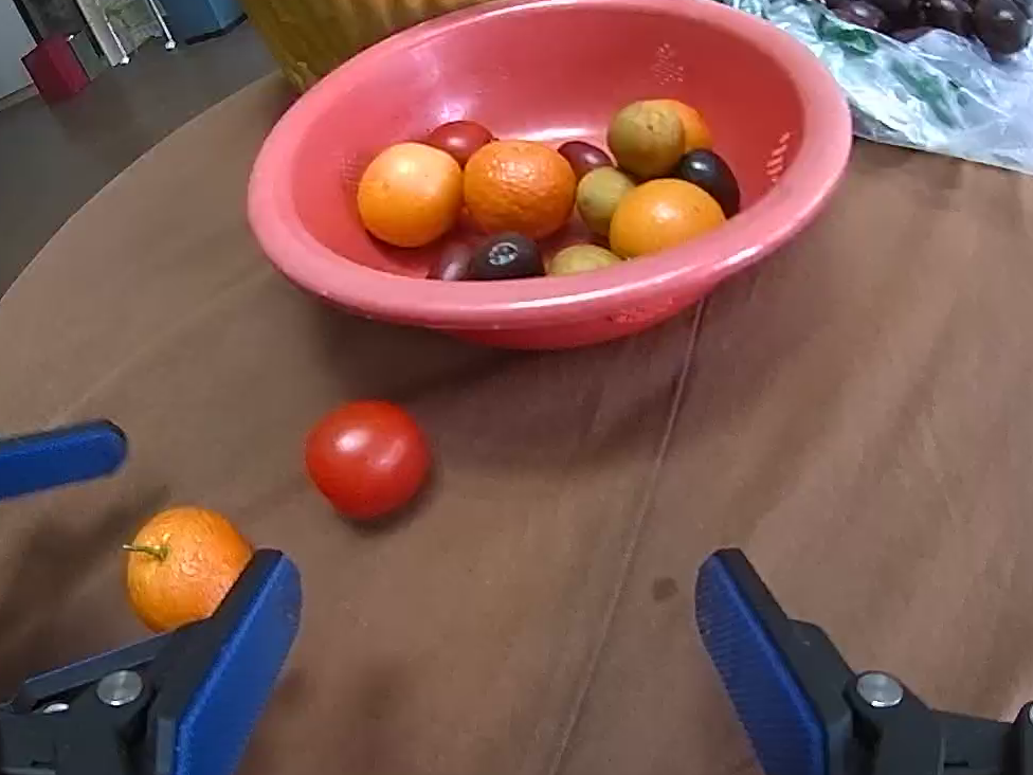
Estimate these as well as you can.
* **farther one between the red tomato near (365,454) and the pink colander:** the pink colander
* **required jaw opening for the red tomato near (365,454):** 3.0 centimetres
